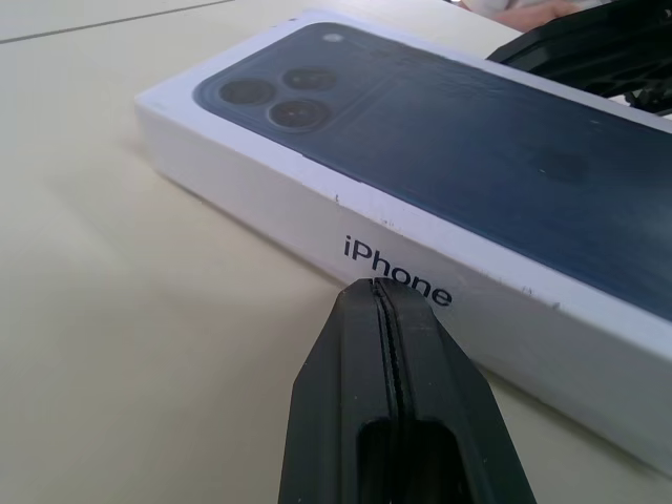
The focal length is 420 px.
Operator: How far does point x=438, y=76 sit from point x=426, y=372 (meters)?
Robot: 0.103 meters
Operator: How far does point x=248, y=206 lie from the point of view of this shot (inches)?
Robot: 4.3 inches
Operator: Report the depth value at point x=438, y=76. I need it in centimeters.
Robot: 13.1 centimeters
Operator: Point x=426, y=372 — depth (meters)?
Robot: 0.063 meters
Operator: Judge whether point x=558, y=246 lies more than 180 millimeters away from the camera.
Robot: Nope
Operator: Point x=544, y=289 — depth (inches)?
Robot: 3.0 inches
